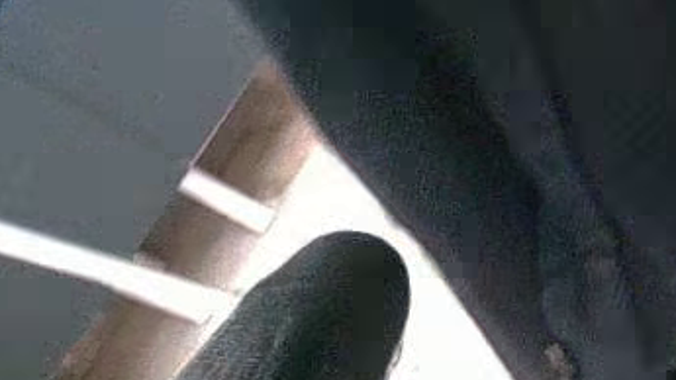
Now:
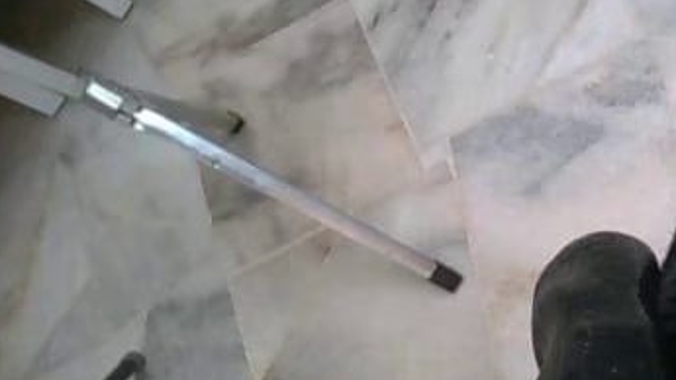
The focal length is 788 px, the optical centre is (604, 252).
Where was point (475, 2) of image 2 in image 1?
hidden
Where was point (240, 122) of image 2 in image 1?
hidden
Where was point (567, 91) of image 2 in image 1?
hidden
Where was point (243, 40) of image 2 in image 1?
hidden
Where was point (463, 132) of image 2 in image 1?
hidden
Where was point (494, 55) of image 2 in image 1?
hidden
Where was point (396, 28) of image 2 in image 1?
hidden
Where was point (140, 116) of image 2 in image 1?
hidden
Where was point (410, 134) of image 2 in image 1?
hidden
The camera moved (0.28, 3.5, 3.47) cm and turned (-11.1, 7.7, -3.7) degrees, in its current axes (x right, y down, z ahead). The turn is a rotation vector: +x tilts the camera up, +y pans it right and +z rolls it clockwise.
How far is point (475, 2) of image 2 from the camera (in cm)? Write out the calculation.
In image 1: hidden, so can't triangulate
Depth ~ 92.9 cm
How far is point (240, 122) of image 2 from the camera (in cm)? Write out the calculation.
In image 1: hidden, so can't triangulate
Depth ~ 101.0 cm
